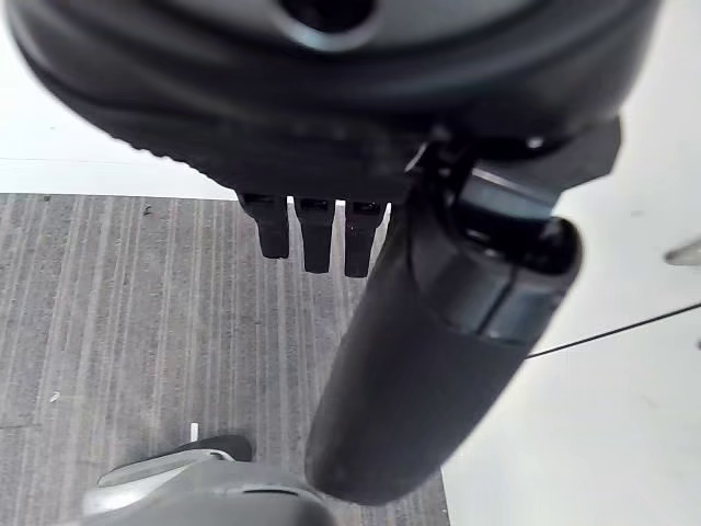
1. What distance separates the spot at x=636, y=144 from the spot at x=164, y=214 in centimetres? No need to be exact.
79 centimetres
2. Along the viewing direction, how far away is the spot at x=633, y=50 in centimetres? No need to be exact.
4 centimetres
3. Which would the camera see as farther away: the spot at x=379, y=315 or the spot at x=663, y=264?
the spot at x=663, y=264
